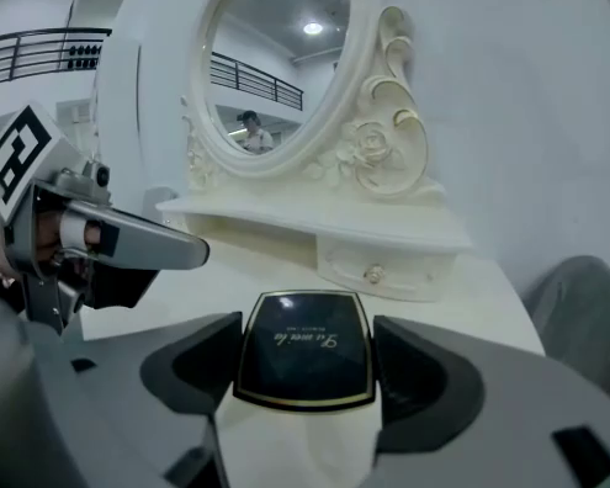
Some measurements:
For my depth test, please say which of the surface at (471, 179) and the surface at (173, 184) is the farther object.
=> surface at (173, 184)
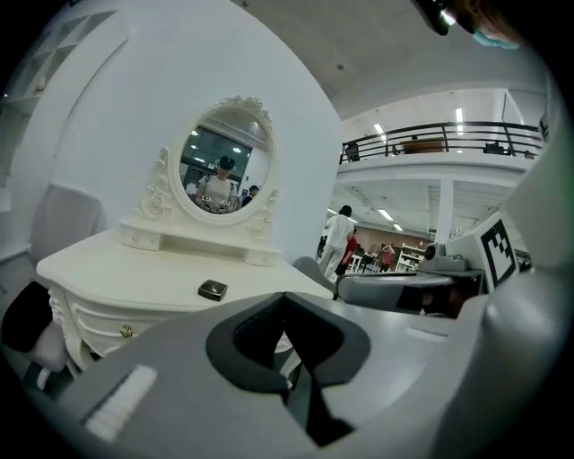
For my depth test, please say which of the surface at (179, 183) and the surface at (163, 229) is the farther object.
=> surface at (179, 183)
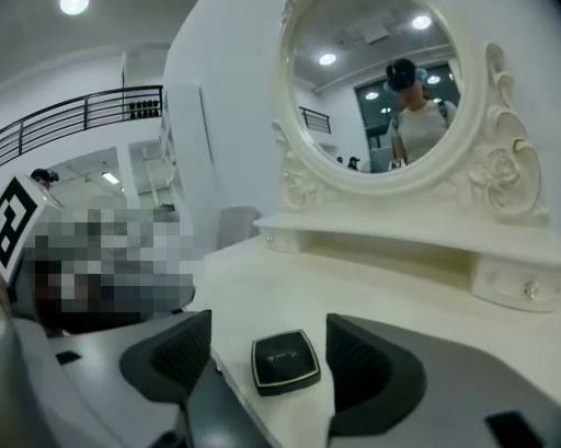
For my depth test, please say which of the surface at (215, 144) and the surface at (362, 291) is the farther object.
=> surface at (215, 144)
